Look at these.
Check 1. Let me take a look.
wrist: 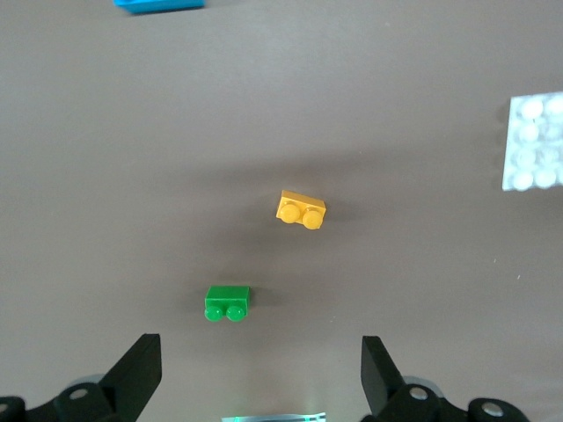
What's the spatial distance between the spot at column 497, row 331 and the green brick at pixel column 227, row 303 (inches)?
17.9 inches
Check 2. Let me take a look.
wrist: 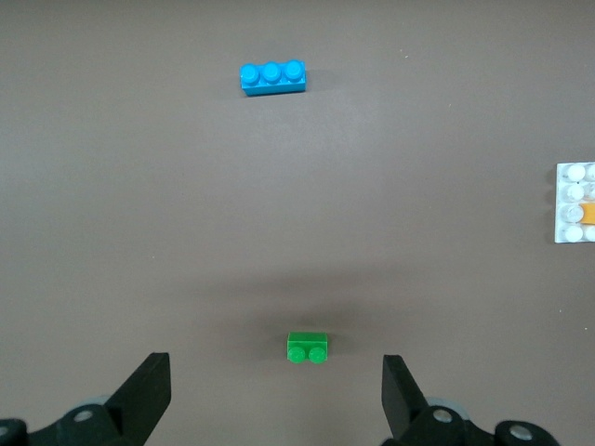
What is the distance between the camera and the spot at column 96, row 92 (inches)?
22.1 inches
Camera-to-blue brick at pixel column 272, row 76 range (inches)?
20.0 inches
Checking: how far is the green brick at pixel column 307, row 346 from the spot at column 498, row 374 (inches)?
13.1 inches
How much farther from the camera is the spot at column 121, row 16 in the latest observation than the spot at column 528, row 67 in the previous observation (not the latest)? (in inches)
4.3 inches
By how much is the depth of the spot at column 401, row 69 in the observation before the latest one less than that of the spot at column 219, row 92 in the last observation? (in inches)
4.8 inches
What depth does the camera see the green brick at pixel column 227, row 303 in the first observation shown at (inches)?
19.8 inches
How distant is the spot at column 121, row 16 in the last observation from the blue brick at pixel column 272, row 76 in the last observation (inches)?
10.4 inches
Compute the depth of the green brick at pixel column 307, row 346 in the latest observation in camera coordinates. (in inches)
21.9 inches
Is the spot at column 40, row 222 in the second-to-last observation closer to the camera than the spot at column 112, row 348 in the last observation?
yes
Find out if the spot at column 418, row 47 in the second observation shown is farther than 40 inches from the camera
no
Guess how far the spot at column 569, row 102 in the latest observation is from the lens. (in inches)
21.9 inches
